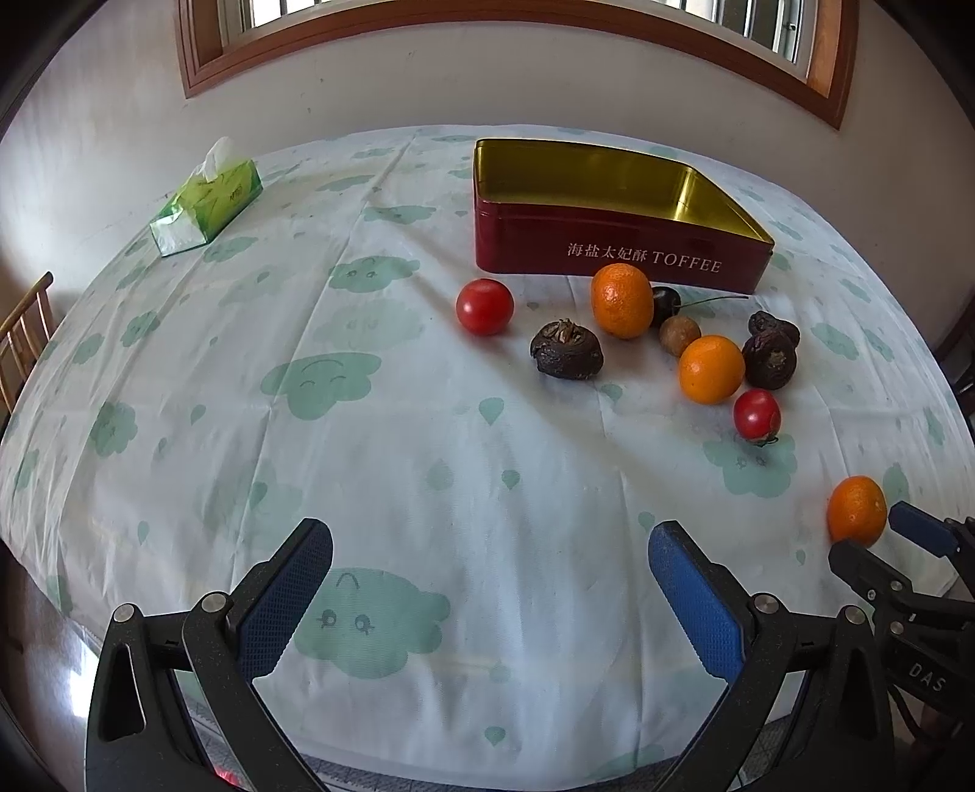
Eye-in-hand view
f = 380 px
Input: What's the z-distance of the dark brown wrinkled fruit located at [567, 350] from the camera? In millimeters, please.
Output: 176 millimeters
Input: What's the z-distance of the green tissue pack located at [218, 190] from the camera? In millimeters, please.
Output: 287 millimeters
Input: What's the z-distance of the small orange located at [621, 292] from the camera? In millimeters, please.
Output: 177 millimeters
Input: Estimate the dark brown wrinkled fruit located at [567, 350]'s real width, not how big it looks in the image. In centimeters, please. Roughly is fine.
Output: 4 centimeters
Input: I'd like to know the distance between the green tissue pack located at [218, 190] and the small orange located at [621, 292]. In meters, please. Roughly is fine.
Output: 0.44 meters
